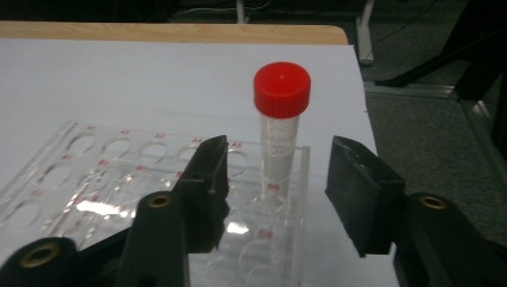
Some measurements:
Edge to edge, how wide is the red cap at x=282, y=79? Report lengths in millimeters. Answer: 19
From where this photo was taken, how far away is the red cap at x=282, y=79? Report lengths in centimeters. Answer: 9.3
